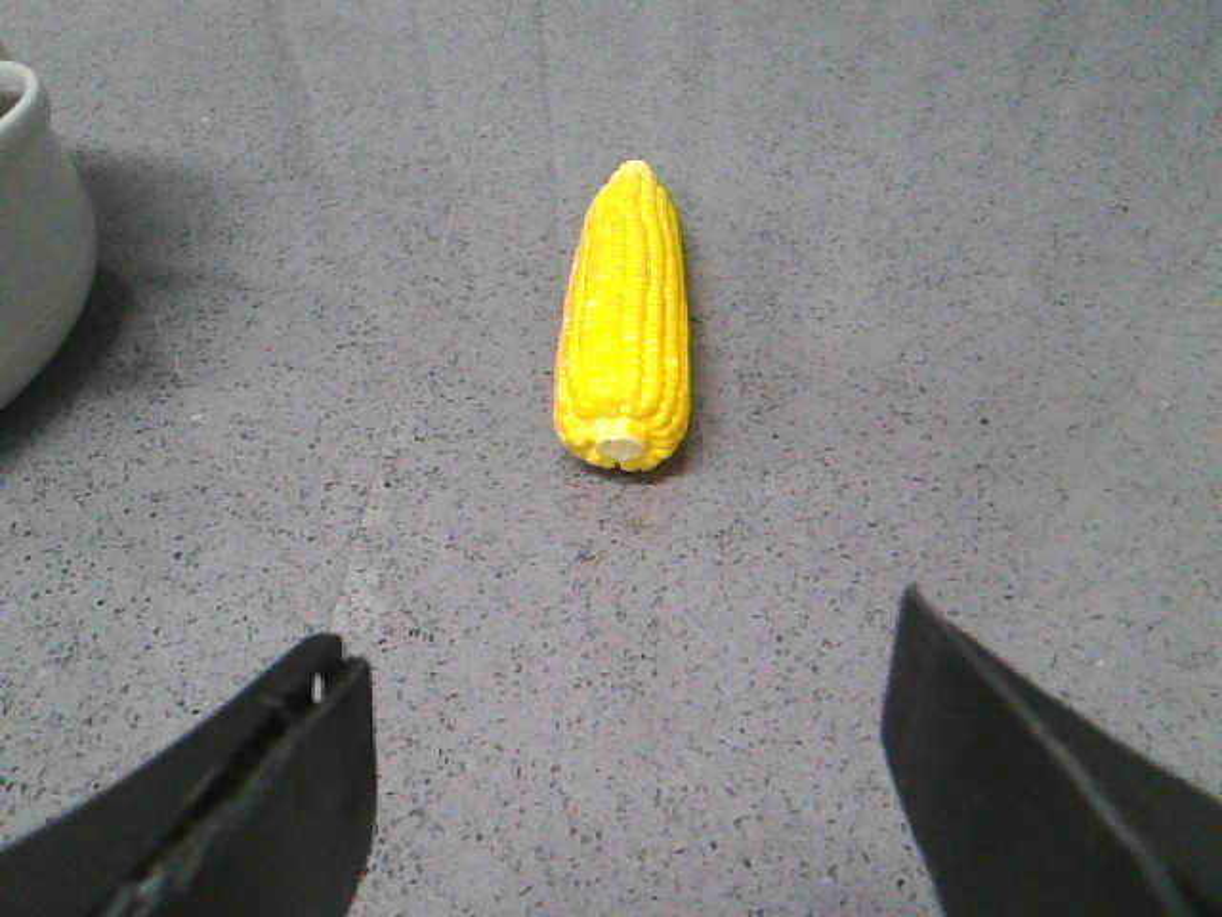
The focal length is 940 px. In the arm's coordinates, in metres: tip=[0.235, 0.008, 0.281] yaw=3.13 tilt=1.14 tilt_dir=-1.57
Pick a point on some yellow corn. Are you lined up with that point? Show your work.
Yellow corn: pixel (621, 409)
Spot straight below the gripper: below the image
Error right in the image ≈ -0.004 m
Error up in the image ≈ 0.182 m
Image right, in the arm's axes = (cos(yaw), sin(yaw)) = (cos(3.13), sin(3.13)) = (-1.000, 0.012)
Image up, in the arm's axes = (-sin(yaw), cos(yaw)) = (-0.012, -1.000)
Move = error right × image right + error up × image up = -0.004 × (-1.000, 0.012) + 0.182 × (-0.012, -1.000) = (0.002, -0.182) m
Target = tip + move = (0.235, 0.008) + (0.002, -0.182) = (0.237, -0.174) m
Length of the move = √(0.002² + (-0.182)²) = 0.182 m
Lined up (within 0.02 m)? 0.182 ≥ 0.02, so no
